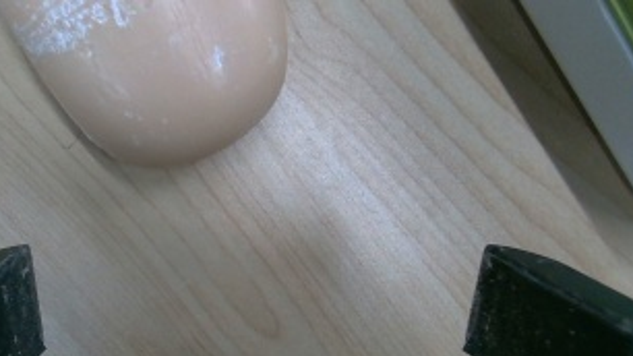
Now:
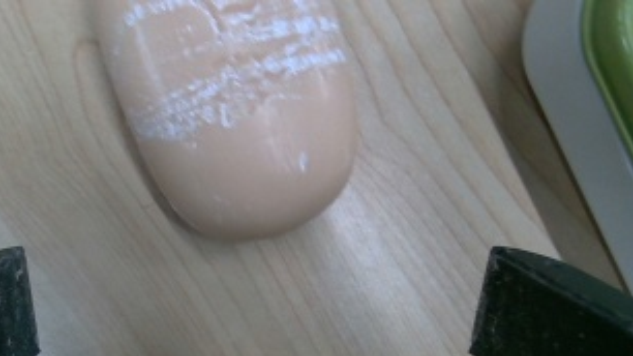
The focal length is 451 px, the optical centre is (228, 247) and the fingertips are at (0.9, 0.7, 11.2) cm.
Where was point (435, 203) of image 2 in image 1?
[394, 104]
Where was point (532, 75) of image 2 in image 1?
out of view
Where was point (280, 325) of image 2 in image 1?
[237, 261]
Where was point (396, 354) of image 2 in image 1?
[370, 278]
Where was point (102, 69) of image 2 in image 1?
out of view
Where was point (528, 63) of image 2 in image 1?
out of view
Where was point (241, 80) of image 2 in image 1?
out of view
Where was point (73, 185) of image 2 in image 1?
out of view
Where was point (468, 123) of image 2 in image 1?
[420, 6]
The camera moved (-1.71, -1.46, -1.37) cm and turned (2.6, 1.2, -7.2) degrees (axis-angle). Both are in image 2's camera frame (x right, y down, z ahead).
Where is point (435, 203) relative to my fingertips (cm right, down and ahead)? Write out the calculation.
Match in image 1: (394, 104)
Lens distortion: small
With the camera's turn undone = (394, 104) rotated by (-2.6, -1.2, 7.2) degrees = (396, 148)
Disparity in y = 148 − 203 = -55 px
Pixels from centre = 148 − 247 = -99 px
Depth = (focal length × move down − pixels from centre × move ahead) / disparity = (451 × (-1.46) − (-99) × (-1.37)) / (-55) = (-658.46 − 135.63) / (-55) = -794.09 / (-55) = 14.4 cm
Right of the camera = (x − centre x) × depth / focal length = (435 − 228) × 14.4 / 451 = 6.6 cm
Down from the camera = (y − centre y) × depth / focal length = (203 − 247) × 14.4 / 451 = -1.4 cm
From the fingertips = (right, down, depth) − fingertips = (6.6, -1.4, 14.4) − (0.9, 0.7, 11.2) = (5.7, -2.1, 3.2) cm
If I closed now, would that point be between the fingertips? no
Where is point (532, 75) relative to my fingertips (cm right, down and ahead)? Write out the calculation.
Match in image 1: out of view, so can't triangulate
Depth by eye ≈ 12.8 cm
Right of the camera = (x − centre x) × depth / focal length = (532 − 228) × 12.8 / 451 = 8.6 cm
Down from the camera = (y − centre y) × depth / focal length = (75 − 247) × 12.8 / 451 = -4.9 cm
From the fingertips = (right, down, depth) − fingertips = (8.6, -4.9, 12.8) − (0.9, 0.7, 11.2) = (7.7, -5.6, 1.6) cm
If I closed now, would that point be between the fingertips? no
